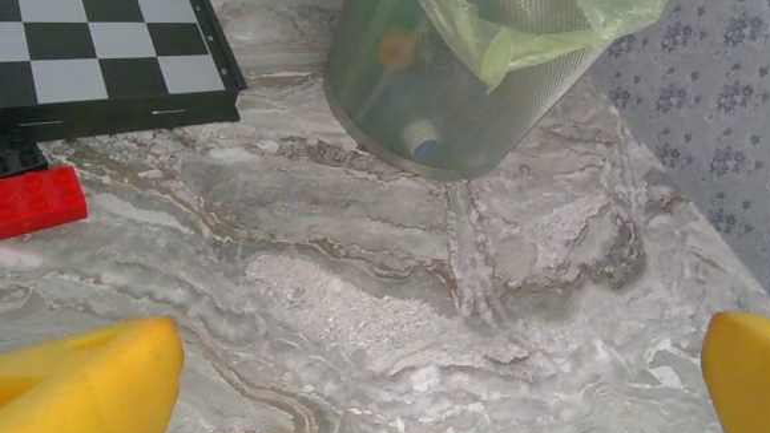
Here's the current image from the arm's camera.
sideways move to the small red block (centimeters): left by 24.4
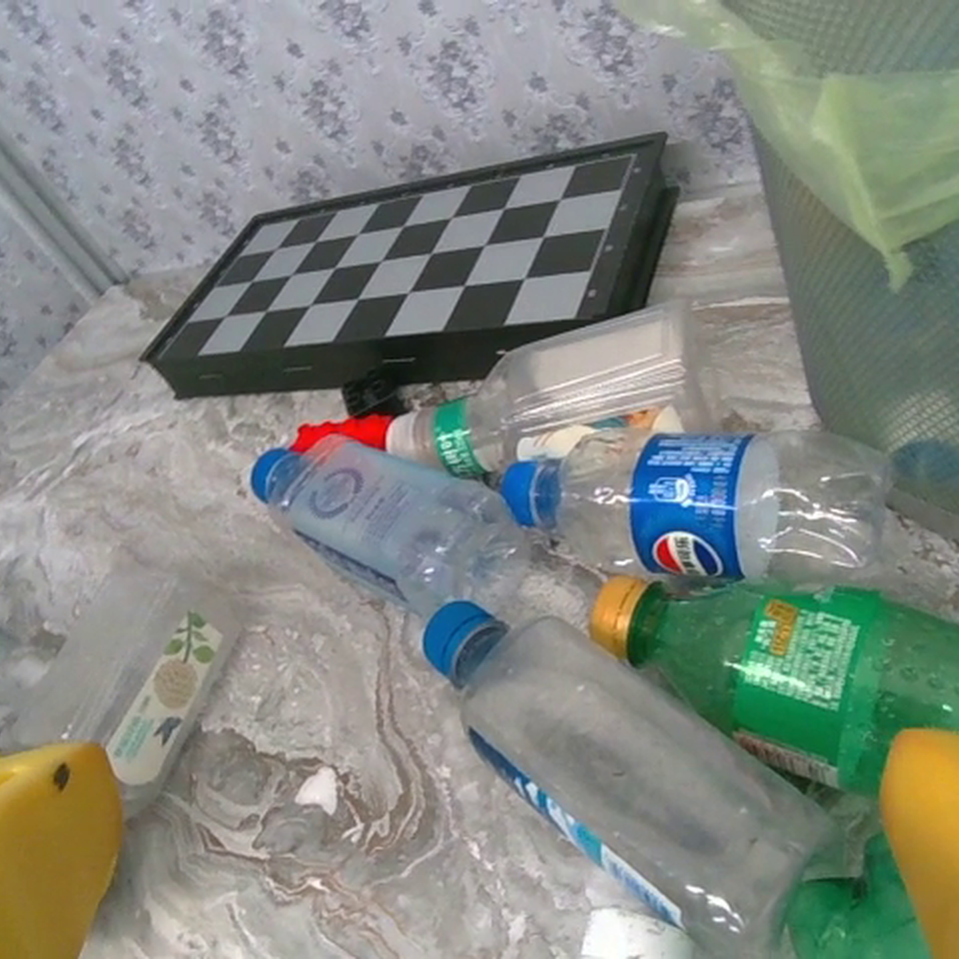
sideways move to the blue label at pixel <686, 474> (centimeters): right by 7.2
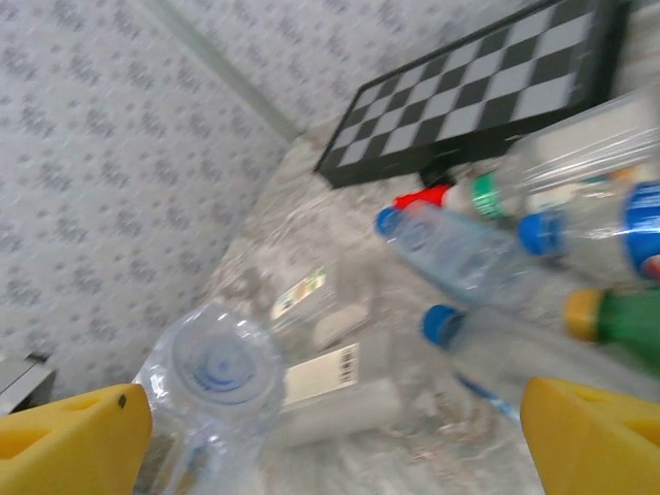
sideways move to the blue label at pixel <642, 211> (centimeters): right by 16.7
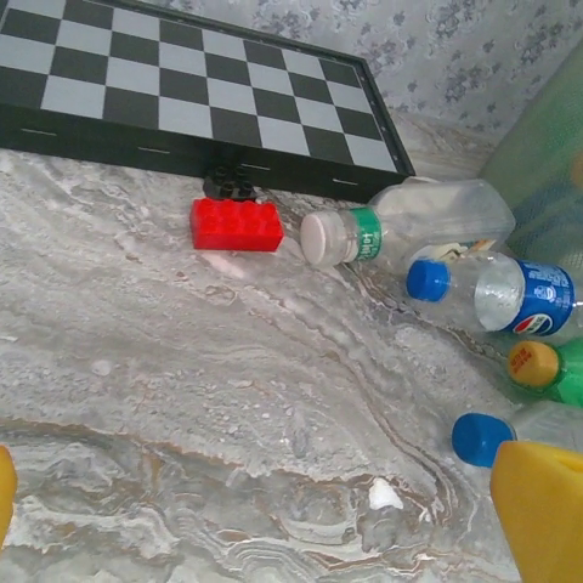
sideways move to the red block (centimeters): left by 1.7
